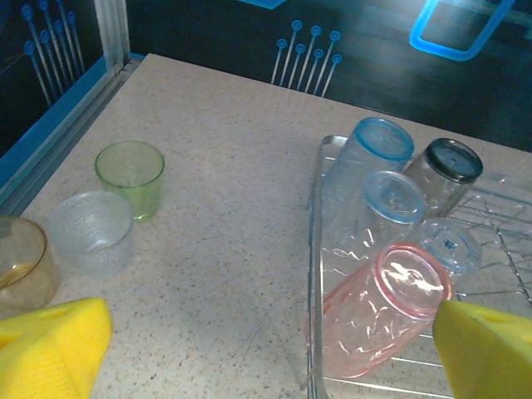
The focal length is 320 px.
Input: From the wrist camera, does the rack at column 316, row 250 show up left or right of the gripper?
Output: Right
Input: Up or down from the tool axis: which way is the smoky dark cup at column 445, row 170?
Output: Down
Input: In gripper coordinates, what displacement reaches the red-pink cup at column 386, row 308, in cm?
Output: Right 8.2 centimetres / down 10.0 centimetres / forward 10.2 centimetres
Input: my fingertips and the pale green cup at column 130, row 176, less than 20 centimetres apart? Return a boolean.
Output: False
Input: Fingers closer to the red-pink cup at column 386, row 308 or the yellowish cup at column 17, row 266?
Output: The red-pink cup
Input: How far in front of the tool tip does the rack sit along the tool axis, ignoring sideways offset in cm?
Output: 18.1 centimetres
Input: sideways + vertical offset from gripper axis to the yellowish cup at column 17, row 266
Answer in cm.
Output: Left 26.0 centimetres / down 13.8 centimetres
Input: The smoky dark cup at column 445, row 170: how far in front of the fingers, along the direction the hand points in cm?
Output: 24.5 centimetres
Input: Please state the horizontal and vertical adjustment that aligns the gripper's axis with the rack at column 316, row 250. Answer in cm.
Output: Right 4.2 centimetres / down 10.7 centimetres
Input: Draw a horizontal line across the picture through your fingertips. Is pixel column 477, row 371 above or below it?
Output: Below
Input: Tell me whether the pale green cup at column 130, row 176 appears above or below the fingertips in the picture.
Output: Above
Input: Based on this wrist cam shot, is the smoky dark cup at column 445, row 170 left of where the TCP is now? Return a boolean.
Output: False
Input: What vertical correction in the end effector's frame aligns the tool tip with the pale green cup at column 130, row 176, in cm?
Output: Down 8.8 centimetres
